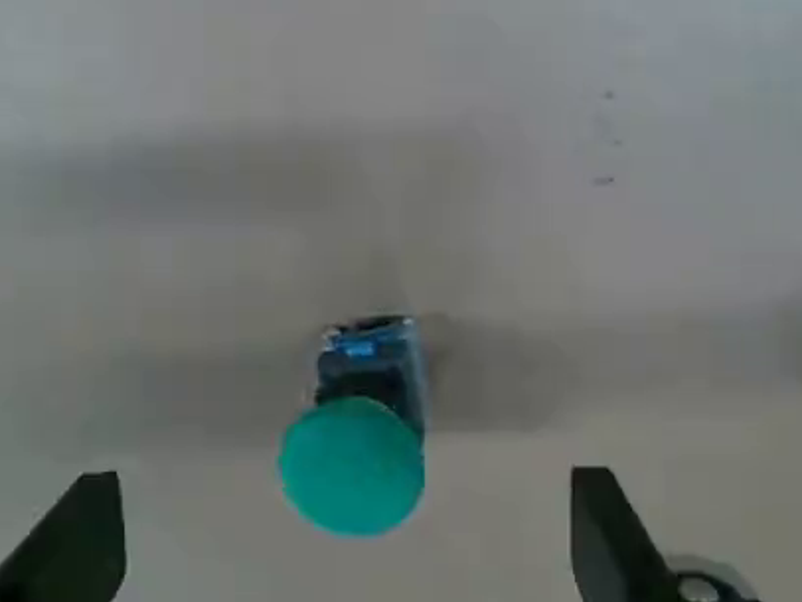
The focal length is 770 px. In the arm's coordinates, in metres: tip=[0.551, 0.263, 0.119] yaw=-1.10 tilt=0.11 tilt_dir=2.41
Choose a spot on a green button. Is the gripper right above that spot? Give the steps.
Green button: at (352, 464)
Spot straight below the gripper: (404, 314)
Offset right in the image ≈ -0.007 m
Offset up in the image ≈ -0.021 m
Image right, in the arm's axes = (cos(yaw), sin(yaw)) = (cos(-1.10), sin(-1.10)) = (0.454, -0.891)
Image up, in the arm's axes = (-sin(yaw), cos(yaw)) = (0.891, 0.454)
Move = offset right × image right + offset up × image up = -0.007 × (0.454, -0.891) + (-0.021) × (0.891, 0.454) = (-0.022, -0.003) m
Target = tip + move = (0.551, 0.263) + (-0.022, -0.003) = (0.529, 0.260) m
Length of the move = √((-0.022)² + (-0.003)²) = 0.022 m
Lined up (within 0.02 m)? 0.022 ≥ 0.02, so no
